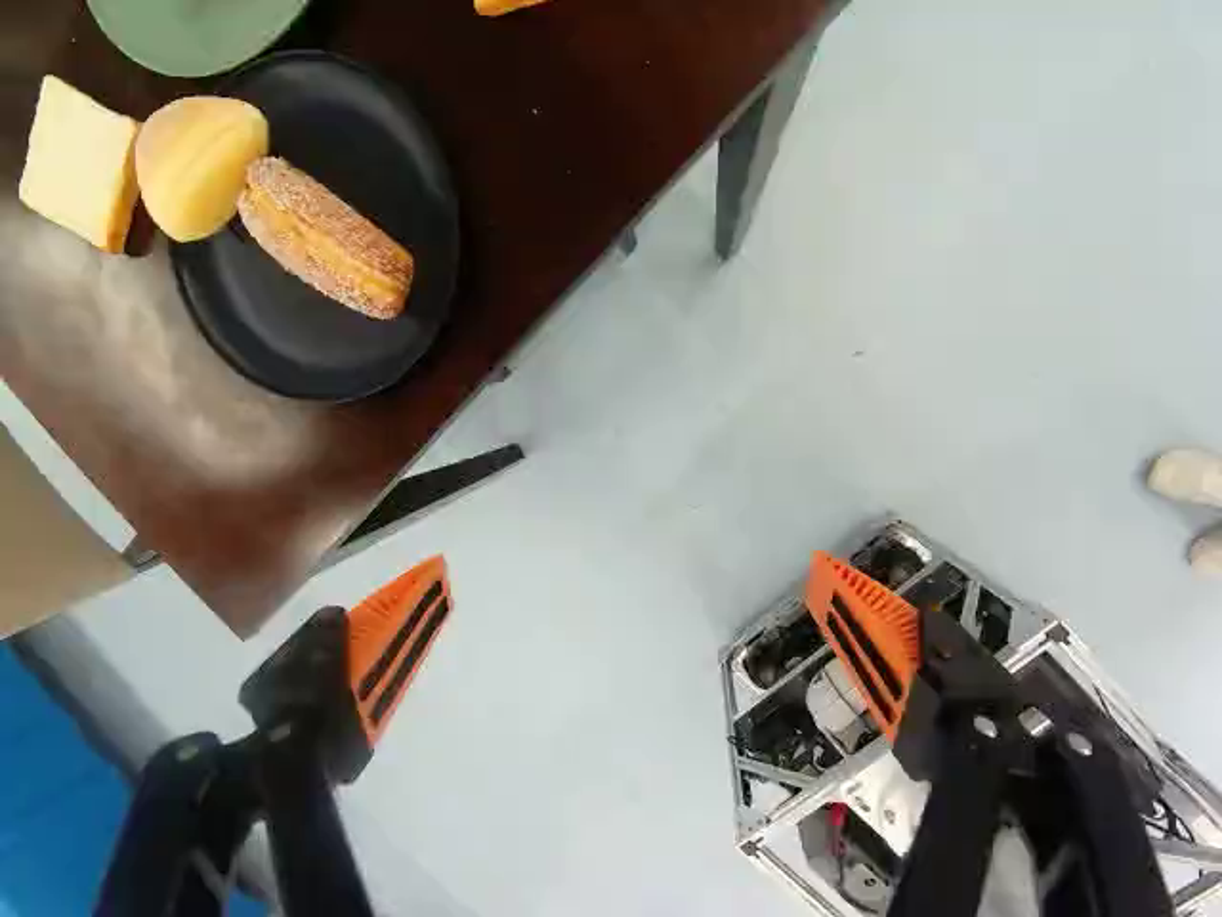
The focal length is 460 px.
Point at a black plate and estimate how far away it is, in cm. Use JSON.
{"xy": [417, 201], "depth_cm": 34.4}
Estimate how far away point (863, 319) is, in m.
1.011
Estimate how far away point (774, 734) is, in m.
0.809
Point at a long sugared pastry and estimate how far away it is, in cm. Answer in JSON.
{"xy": [327, 241], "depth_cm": 31.0}
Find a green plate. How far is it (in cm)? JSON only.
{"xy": [189, 25], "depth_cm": 33.5}
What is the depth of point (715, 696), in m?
1.273
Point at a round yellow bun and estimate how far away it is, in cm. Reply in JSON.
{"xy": [197, 165], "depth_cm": 31.4}
